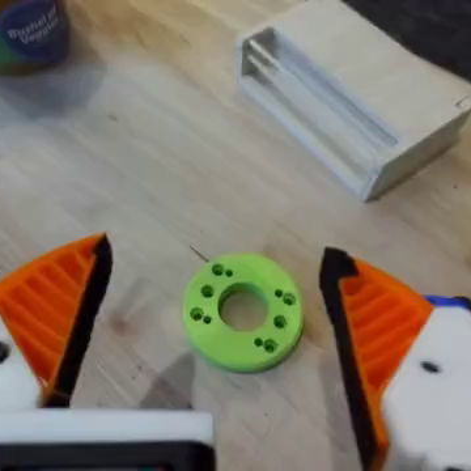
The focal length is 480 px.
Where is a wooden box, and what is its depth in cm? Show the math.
Pixel: (364, 102)
Edges: (300, 140), (392, 40)
Apparent span = sqrt((392 - 300)^2 + (140 - 40)^2) = 136 px
Actual span ≈ 11.9 cm
Depth = focal length * actual span / apparent span = 480 * 11.9 / 136 = 42.0 cm
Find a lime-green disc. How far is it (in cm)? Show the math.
Pixel: (245, 351)
Edges: (183, 319), (300, 306)
Apparent span = sqrt((300 - 183)^2 + (319 - 306)^2) = 118 px
Actual span ≈ 8.5 cm
Depth = focal length * actual span / apparent span = 480 * 8.5 / 118 = 34.6 cm
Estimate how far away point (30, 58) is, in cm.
47.0
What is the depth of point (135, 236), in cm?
40.1
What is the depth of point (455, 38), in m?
1.717
